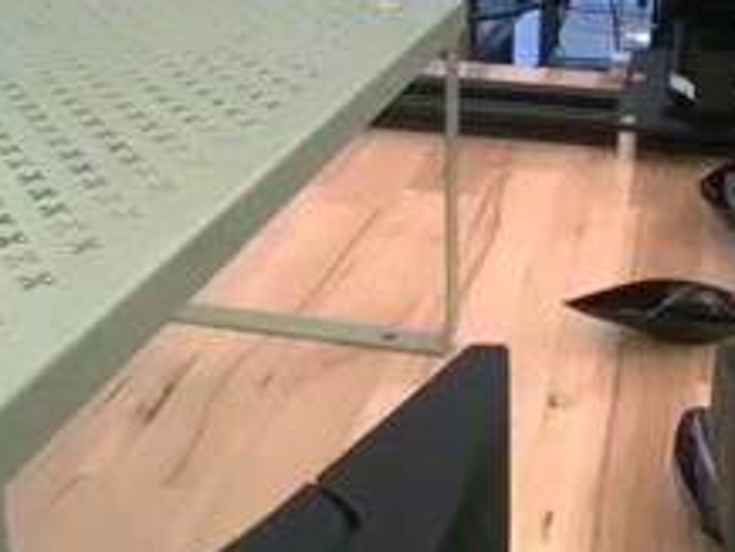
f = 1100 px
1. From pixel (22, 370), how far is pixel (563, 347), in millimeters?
My estimate is 337 millimeters.
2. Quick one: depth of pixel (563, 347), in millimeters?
I'd estimate 484 millimeters.
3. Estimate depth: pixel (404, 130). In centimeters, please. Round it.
Looks like 76 centimeters.
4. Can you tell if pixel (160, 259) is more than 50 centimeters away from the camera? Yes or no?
no
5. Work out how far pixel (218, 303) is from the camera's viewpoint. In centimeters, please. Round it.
About 53 centimeters from the camera.
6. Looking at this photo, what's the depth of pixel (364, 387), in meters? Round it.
About 0.46 meters from the camera.
